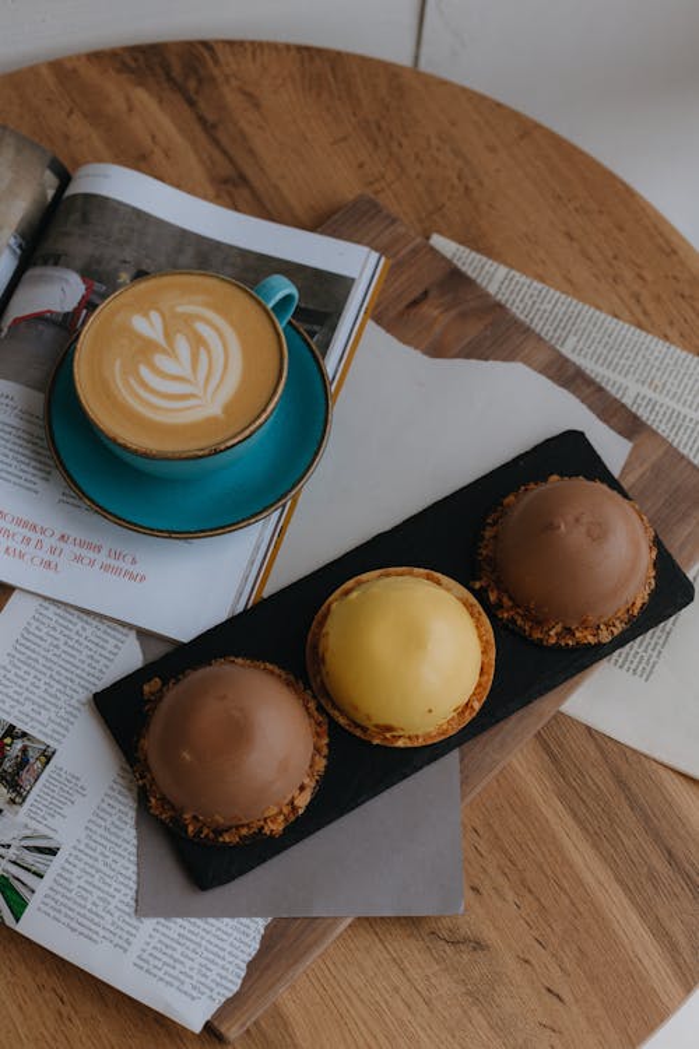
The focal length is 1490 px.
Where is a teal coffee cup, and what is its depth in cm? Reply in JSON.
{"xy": [185, 368], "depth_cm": 73.9}
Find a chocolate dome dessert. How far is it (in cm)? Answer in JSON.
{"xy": [231, 750], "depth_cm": 70.0}
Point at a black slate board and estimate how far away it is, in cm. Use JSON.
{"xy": [301, 603], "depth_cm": 77.4}
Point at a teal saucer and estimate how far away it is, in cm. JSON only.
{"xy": [214, 490], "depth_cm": 76.8}
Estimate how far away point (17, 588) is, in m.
0.780
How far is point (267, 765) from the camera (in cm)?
70.6
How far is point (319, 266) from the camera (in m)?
0.836
